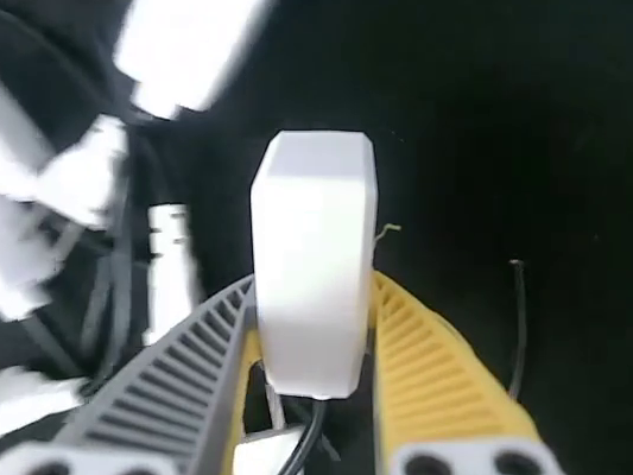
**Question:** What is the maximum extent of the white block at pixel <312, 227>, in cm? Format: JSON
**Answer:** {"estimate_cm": 5.9}

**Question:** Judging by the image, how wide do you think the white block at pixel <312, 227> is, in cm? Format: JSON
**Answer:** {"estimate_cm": 2.4}

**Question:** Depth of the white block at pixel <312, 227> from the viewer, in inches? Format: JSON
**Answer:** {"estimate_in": 4.0}

